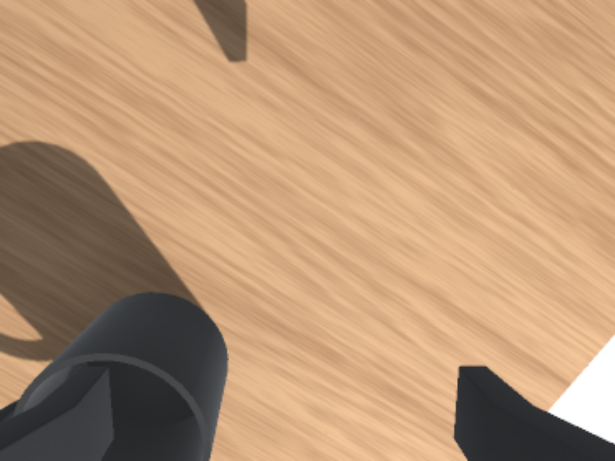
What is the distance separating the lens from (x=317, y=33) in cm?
26.4

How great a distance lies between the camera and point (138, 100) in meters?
0.264

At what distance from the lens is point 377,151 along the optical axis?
0.275 metres

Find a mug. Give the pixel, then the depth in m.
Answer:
[143,408], 0.285 m

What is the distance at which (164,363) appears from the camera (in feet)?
0.663

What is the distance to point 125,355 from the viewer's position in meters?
0.195

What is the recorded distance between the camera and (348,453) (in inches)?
11.85
